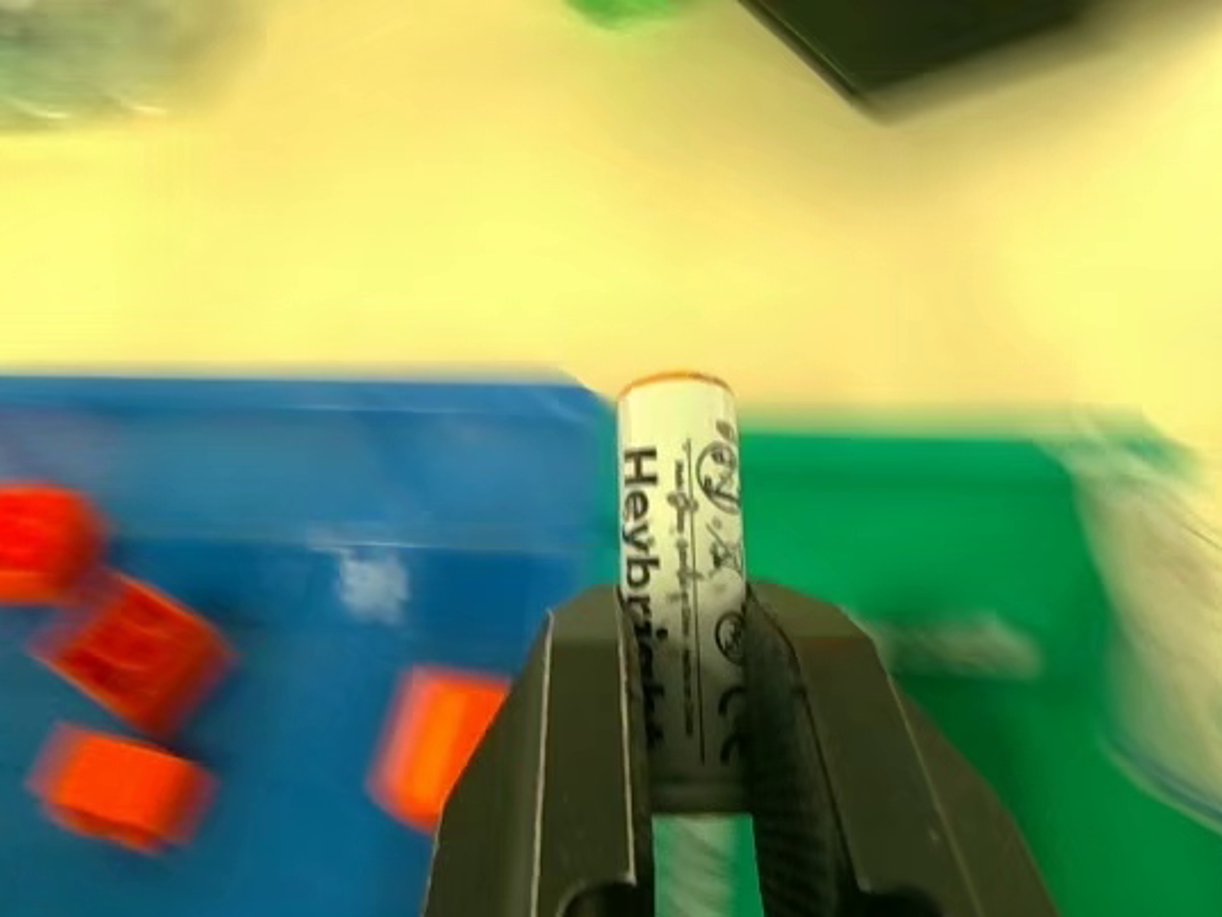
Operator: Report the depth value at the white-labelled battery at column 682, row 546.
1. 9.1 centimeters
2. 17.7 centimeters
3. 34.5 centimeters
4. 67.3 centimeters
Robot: 1.
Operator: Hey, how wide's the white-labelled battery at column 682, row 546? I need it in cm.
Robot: 1.2 centimeters
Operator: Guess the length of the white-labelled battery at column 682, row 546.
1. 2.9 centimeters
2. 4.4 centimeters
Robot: 2.
